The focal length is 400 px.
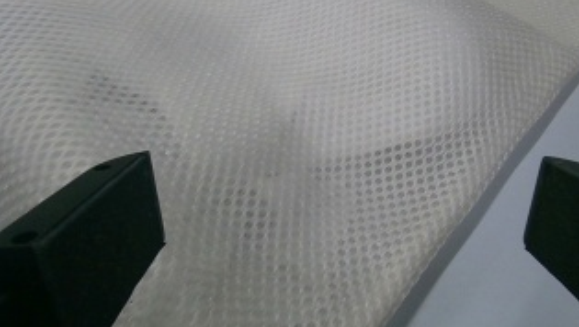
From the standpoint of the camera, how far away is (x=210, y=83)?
7.39 inches

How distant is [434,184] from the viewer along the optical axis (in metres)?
0.153

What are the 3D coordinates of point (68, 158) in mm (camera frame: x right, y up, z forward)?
(-73, 1, 138)

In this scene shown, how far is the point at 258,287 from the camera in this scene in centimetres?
13.7

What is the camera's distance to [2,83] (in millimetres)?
162

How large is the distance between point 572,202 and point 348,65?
13.2 cm

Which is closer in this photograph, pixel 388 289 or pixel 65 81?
pixel 388 289

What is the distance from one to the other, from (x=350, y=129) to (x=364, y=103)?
1.6 centimetres

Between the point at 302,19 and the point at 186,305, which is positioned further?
the point at 302,19

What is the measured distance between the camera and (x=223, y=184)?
0.154m

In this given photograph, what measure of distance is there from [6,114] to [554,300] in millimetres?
213

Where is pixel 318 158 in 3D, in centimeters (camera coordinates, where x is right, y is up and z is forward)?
(1.3, 0.2, 16.6)

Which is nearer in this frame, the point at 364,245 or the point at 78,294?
the point at 78,294

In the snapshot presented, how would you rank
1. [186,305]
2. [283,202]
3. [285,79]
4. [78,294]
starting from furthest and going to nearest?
[285,79] → [283,202] → [186,305] → [78,294]

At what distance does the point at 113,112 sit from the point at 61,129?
2.0cm

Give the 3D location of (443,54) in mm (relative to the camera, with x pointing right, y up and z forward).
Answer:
(73, 51, 184)

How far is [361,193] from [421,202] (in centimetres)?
2.3

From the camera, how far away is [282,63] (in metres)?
0.202

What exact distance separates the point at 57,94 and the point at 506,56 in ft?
0.641

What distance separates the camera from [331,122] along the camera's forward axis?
176mm

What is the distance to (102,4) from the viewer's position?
0.208 metres

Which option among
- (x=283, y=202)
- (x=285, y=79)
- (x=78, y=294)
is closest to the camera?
(x=78, y=294)

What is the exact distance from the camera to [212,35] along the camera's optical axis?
21.4cm
